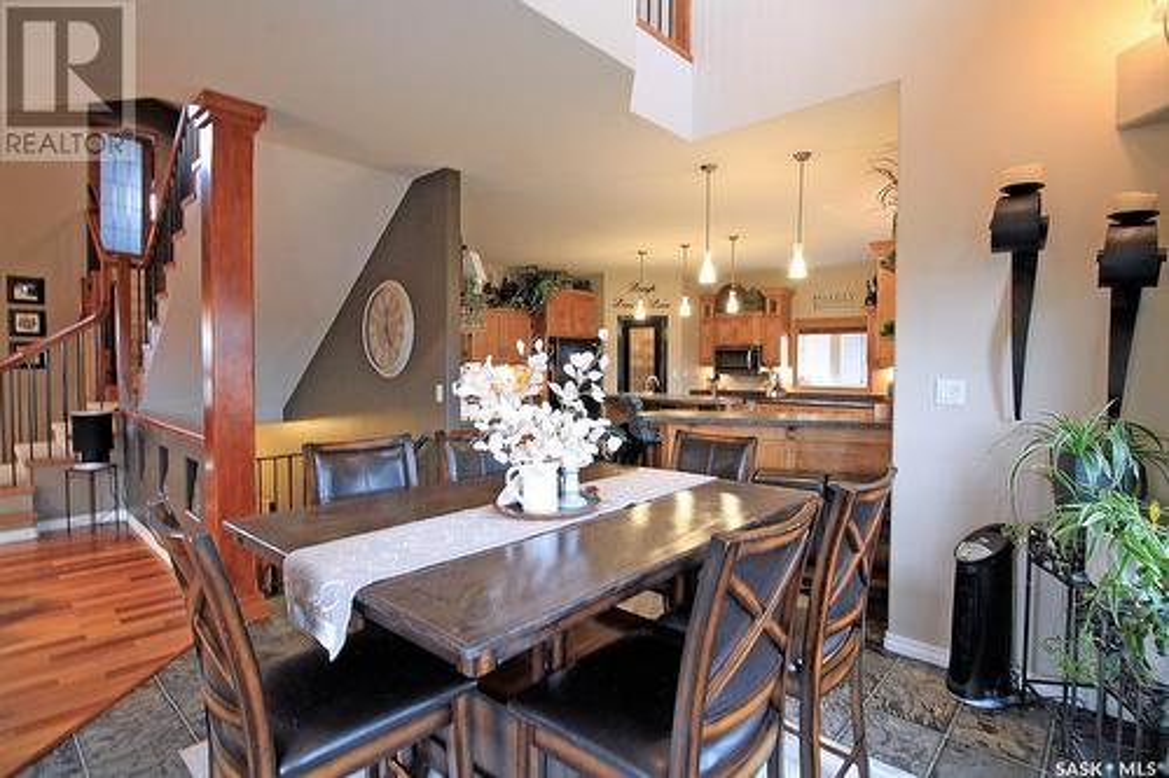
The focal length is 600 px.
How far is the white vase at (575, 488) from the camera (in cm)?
207.6
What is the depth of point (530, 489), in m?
1.935
